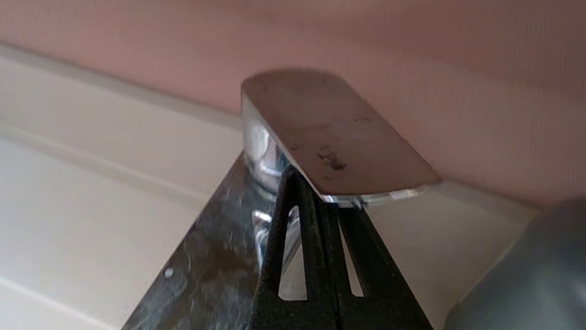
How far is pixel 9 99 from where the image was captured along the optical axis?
323 millimetres

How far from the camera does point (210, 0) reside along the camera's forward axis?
21.5cm

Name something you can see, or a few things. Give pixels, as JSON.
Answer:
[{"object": "chrome faucet lever", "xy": [333, 138]}]

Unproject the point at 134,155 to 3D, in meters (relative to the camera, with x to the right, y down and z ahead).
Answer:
(-0.121, -0.007, 0.308)

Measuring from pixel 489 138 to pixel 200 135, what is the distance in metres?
0.170

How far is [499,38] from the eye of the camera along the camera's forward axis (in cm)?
17.6

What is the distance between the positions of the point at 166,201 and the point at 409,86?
7.81 inches

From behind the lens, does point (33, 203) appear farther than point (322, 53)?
Yes

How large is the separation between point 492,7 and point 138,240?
254mm

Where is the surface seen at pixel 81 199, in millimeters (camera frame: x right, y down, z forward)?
(-164, 27, 310)

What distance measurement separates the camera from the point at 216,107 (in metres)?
0.263

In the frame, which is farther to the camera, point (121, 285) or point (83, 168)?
point (83, 168)

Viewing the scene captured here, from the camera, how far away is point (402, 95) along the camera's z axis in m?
0.209

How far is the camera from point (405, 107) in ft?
0.701

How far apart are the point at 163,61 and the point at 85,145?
0.399 ft

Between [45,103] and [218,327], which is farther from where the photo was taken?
[45,103]

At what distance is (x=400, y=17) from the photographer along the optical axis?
0.609 ft

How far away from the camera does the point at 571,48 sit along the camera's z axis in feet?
0.554
